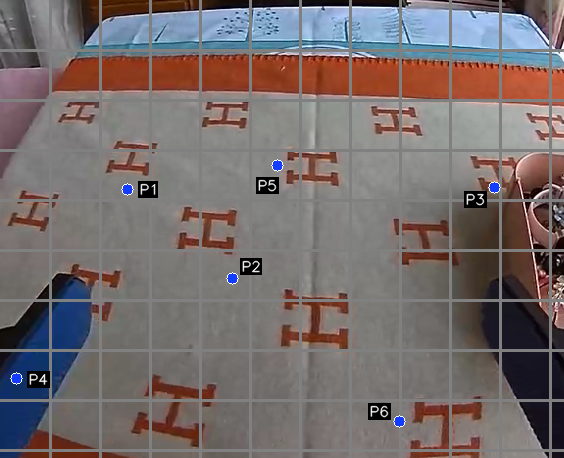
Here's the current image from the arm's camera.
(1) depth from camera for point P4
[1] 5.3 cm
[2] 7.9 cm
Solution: 2
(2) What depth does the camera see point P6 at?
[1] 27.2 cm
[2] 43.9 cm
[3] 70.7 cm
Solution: 1
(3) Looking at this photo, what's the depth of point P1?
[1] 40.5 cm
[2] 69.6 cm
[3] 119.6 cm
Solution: 1
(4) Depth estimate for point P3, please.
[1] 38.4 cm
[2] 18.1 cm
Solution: 1
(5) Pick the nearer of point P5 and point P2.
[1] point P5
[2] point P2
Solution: 2
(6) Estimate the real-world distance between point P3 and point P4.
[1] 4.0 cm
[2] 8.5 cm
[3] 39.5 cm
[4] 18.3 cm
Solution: 3
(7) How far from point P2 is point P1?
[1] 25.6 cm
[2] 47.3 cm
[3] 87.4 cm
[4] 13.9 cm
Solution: 4
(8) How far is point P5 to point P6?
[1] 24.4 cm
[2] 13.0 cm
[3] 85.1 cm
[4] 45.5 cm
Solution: 1
